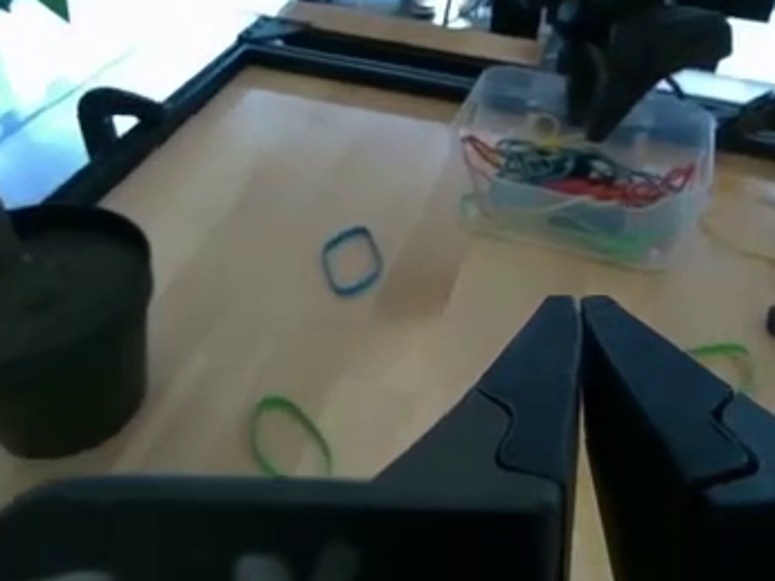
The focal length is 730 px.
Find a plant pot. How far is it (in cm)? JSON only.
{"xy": [19, 332], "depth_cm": 35.2}
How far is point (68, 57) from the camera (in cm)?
258.4
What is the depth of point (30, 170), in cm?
205.0
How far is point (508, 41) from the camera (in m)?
0.851
